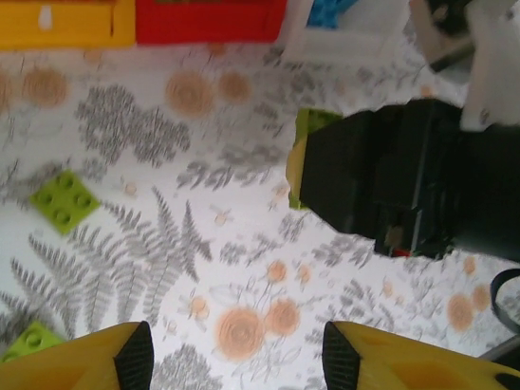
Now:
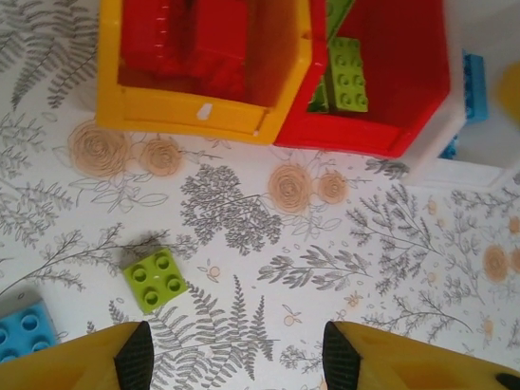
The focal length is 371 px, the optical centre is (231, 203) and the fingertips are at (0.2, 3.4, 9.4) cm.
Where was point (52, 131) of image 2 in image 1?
out of view
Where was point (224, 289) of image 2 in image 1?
[145, 203]
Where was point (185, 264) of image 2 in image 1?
[98, 186]
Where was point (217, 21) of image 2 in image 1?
out of view
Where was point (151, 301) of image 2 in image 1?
[64, 221]
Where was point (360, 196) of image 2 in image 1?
[264, 91]
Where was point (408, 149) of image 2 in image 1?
[281, 29]
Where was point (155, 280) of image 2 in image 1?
[63, 201]
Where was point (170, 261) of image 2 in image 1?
[73, 179]
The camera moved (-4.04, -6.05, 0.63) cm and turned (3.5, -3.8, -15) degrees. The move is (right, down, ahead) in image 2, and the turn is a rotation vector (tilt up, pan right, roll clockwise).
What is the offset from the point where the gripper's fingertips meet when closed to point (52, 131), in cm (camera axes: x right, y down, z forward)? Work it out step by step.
Match in image 1: out of view, so can't triangulate
Depth ≈ 23.6 cm
Right of the camera = (x - centre x) * depth / focal length = (52 - 231) * 23.6 / 371 = -11.4 cm
Down from the camera = (y - centre y) * depth / focal length = (131 - 203) * 23.6 / 371 = -4.6 cm
From the fingertips = (right, down, depth) - fingertips = (-11.4, -4.6, 23.6) - (0.2, 3.4, 9.4) = (-11.6, -8.0, 14.2) cm
Would the fingertips close on that exact spot? no
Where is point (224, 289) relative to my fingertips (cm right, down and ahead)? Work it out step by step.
Match in image 1: (145, 203)
Lens distortion: small
With the camera's turn undone = (145, 203) rotated by (-3.5, 3.8, 15) degrees = (170, 206)
Shift in y = 206 - 289 = -83 px
Pixels from centre = 206 - 203 = 3 px
Depth = (focal length * move down - pixels from centre * move ahead) / shift = (371 * (-6.05) - 3 * 0.63) / (-83) = (-2244.55 - 1.89) / (-83) = -2246.44 / (-83) = 27.1 cm
Right of the camera = (x - centre x) * depth / focal length = (224 - 231) * 27.1 / 371 = -0.5 cm
Down from the camera = (y - centre y) * depth / focal length = (289 - 203) * 27.1 / 371 = 6.3 cm
From the fingertips = (right, down, depth) - fingertips = (-0.5, 6.3, 27.1) - (0.2, 3.4, 9.4) = (-0.7, 2.9, 17.7) cm
Would the fingertips close on that exact spot? no
